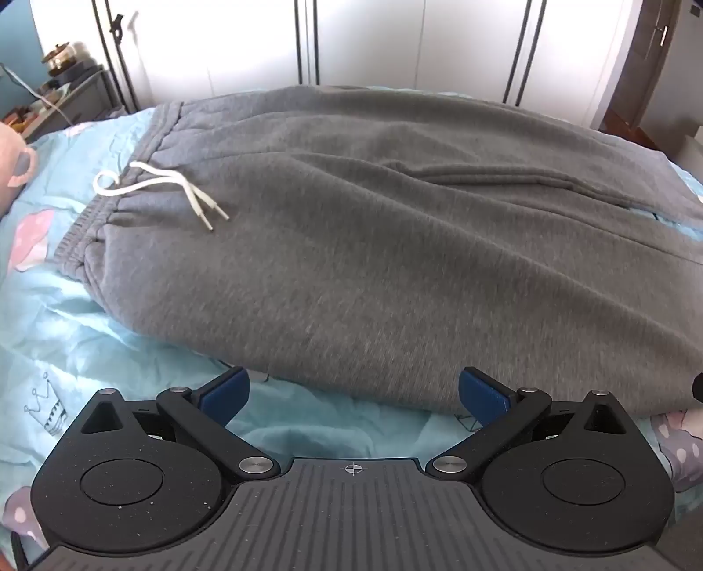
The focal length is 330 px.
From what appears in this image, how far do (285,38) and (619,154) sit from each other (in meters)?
1.280

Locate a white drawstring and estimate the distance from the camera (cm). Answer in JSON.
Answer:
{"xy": [179, 179], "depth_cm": 28.2}

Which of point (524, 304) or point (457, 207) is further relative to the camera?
point (457, 207)

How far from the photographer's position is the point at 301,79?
3.949ft

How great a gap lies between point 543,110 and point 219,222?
159.8 centimetres

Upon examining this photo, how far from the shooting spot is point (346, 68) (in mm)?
1160

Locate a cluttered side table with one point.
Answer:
(57, 92)

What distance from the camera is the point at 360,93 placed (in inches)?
14.70

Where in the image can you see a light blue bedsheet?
(70, 316)

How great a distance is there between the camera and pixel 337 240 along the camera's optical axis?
0.811 ft

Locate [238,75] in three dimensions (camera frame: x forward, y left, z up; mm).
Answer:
(1162, 525, 957)

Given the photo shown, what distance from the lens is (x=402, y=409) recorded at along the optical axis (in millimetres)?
197

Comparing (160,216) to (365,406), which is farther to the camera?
(160,216)

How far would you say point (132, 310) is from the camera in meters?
0.211

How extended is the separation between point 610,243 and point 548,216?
7.6 centimetres

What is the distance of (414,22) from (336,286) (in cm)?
131.4

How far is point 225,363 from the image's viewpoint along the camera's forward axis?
0.683 feet

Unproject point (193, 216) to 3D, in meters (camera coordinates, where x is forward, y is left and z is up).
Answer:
(0.268, 0.148, 0.069)

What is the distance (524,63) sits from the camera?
1035 mm

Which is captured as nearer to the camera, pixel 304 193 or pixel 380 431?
pixel 380 431
